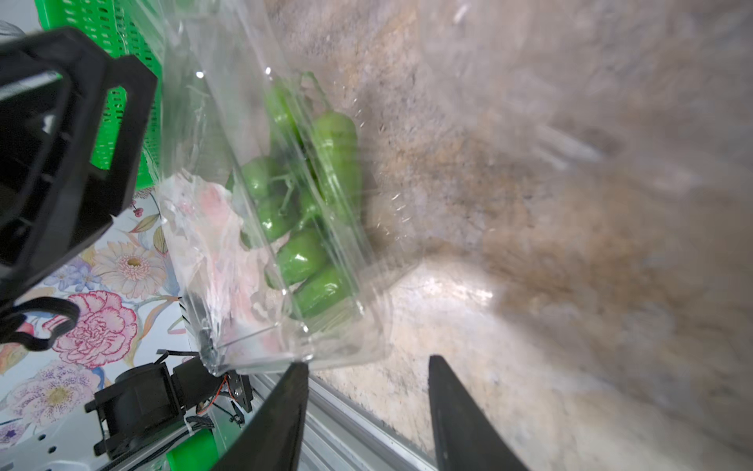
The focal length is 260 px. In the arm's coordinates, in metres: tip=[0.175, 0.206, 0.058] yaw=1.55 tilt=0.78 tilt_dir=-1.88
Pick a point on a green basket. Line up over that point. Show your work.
Green basket: at (100, 18)
Going straight down, the gripper lands at: (438, 315)
Error right in the image ≈ -0.351 m
Error up in the image ≈ 0.190 m
Image right, in the arm's axes = (cos(yaw), sin(yaw)) = (cos(1.55), sin(1.55)) = (0.021, 1.000)
Image up, in the arm's axes = (-sin(yaw), cos(yaw)) = (-1.000, 0.021)
Move = error right × image right + error up × image up = -0.351 × (0.021, 1.000) + 0.190 × (-1.000, 0.021) = (-0.197, -0.347) m
Goal = tip + move = (0.175, 0.206) + (-0.197, -0.347) = (-0.022, -0.141) m
Length of the move = √((-0.197)² + (-0.347)²) = 0.399 m
Lined up already (within 0.02 m)? 0.399 ≥ 0.02, so no
